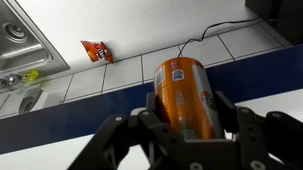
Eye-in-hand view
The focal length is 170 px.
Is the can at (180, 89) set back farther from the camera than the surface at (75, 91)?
no
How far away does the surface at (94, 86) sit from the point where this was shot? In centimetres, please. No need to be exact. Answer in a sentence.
Its depth is about 86 cm.
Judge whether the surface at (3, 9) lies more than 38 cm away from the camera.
yes
